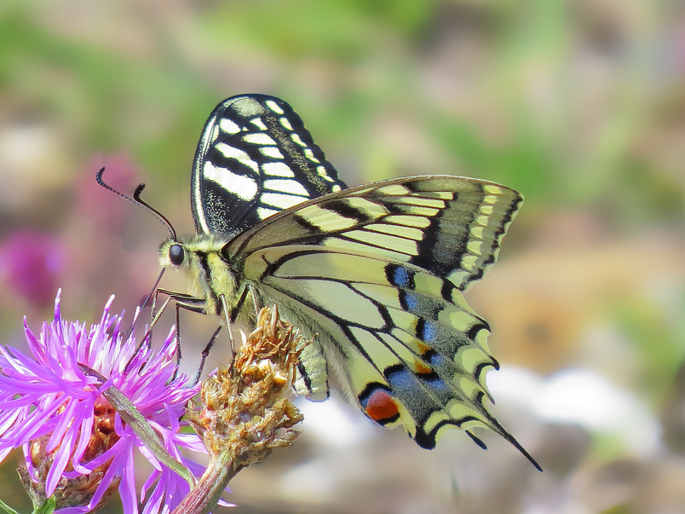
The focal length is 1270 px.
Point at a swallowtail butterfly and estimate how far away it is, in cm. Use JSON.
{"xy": [348, 268], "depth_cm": 22.3}
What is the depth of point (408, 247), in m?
0.217
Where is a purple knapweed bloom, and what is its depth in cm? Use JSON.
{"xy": [86, 417], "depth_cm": 18.3}
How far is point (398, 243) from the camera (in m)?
0.218
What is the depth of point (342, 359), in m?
0.219
